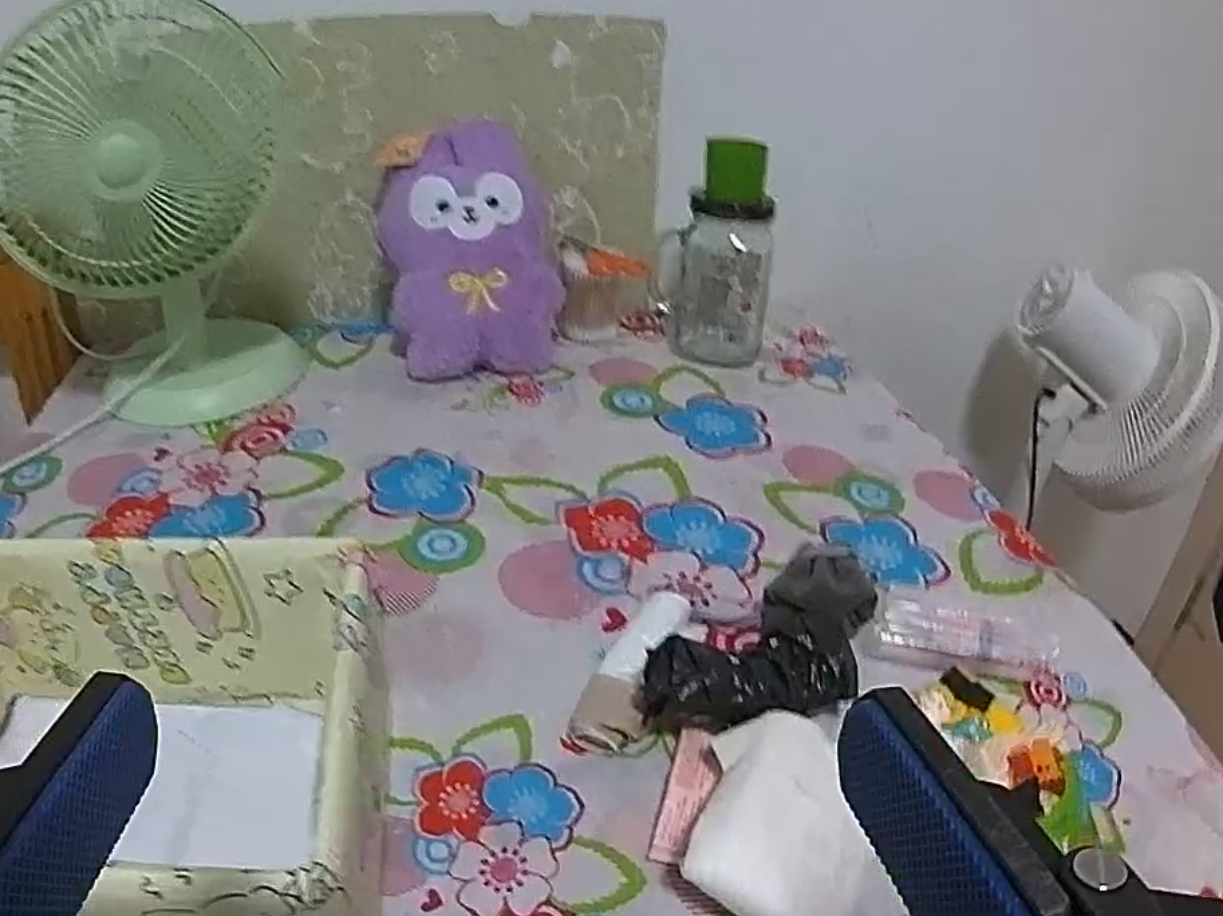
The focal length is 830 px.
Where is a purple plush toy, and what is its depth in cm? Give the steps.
Location: (472, 268)
Opposite edges: (391, 263), (546, 240)
Span in pixels = √((546 - 391)² + (263 - 240)²) = 157 px
Physical span ≈ 12.8 cm
Depth = focal length · physical span / span in pixels = 830 · 12.8 / 157 = 67.7 cm
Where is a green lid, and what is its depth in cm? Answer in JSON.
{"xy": [737, 172], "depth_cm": 61.5}
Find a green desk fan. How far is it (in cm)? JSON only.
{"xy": [130, 188], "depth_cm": 46.9}
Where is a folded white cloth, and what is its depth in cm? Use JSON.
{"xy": [793, 830], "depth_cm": 26.4}
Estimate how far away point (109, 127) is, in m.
0.447
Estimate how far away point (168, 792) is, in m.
0.307
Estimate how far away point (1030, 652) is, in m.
0.347
